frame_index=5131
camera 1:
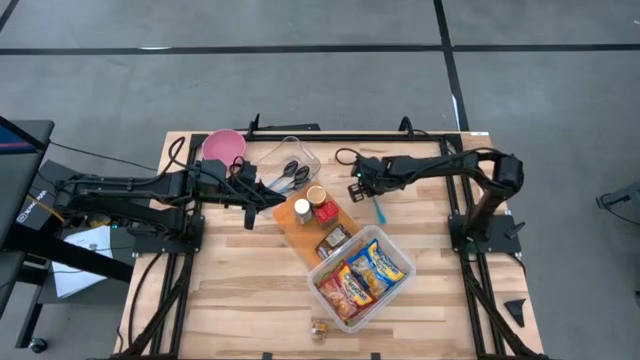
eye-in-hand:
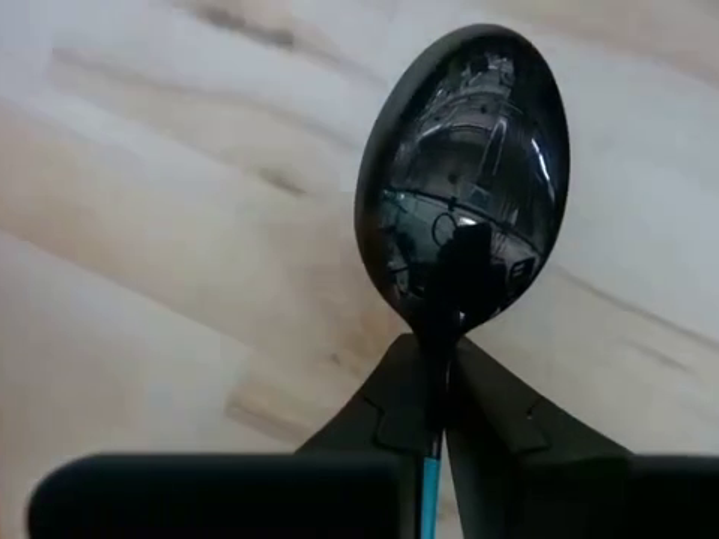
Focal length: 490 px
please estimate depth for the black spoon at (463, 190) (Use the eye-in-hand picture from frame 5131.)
approximately 3.3 inches
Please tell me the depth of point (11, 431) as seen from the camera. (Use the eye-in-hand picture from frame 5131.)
approximately 5.7 inches
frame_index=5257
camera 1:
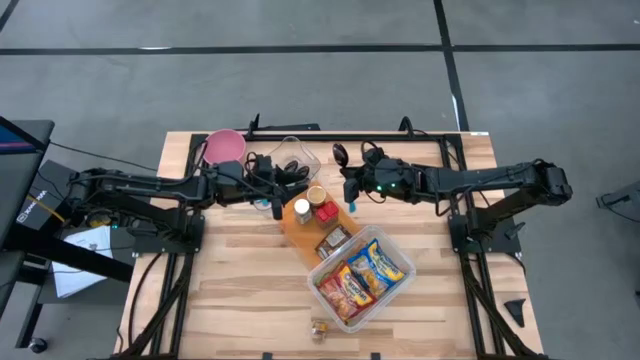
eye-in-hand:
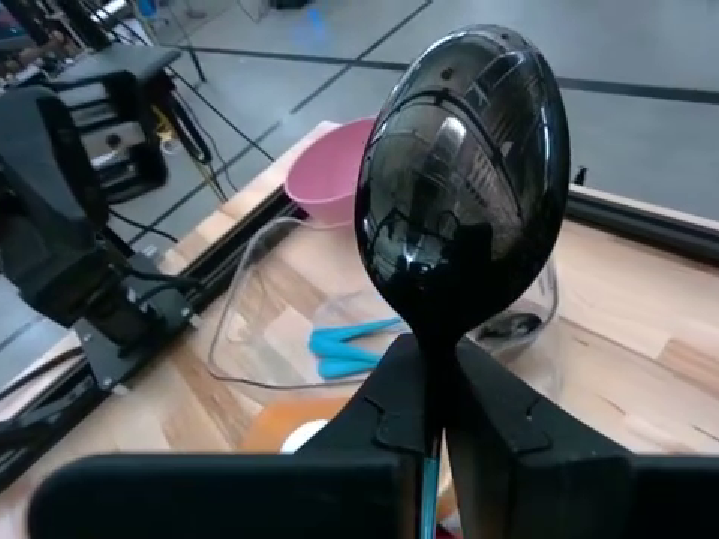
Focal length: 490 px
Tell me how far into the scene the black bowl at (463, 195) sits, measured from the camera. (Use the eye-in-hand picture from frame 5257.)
approximately 3.4 inches
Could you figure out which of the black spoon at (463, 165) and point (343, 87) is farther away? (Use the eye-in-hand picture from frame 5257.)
point (343, 87)
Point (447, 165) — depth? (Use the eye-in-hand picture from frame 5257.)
approximately 3.4 inches
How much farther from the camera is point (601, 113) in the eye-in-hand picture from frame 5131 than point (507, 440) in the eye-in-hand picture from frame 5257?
2.5 inches
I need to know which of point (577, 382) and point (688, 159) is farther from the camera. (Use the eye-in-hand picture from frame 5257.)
point (688, 159)
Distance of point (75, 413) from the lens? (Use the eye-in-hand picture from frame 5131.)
approximately 5.6 inches
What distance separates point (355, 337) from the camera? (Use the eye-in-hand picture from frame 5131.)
approximately 5.3 inches
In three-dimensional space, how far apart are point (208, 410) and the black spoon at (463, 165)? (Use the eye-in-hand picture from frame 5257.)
approximately 18.0 inches
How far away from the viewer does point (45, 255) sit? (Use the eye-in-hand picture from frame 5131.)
approximately 5.6 inches
